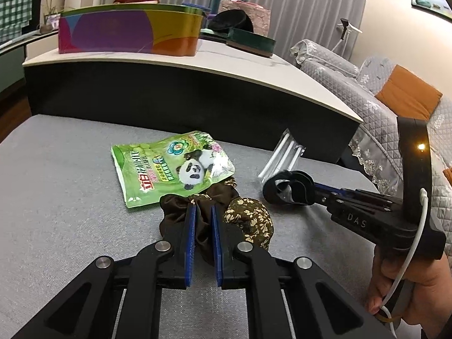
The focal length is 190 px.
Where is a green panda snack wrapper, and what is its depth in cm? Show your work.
Position in the image: (182, 164)
Edge pixels: (118, 177), (226, 155)
Size in pixels = √((226 - 118)² + (177 - 155)²) = 110 px
Real size ≈ 12.0 cm
Distance from the camera = focal length × real size / size in pixels = 190 × 12.0 / 110 = 20.7 cm
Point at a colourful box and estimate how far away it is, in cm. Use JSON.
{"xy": [130, 27], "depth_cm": 20.3}
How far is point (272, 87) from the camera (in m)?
0.222
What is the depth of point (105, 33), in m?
0.205
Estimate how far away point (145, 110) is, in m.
0.248
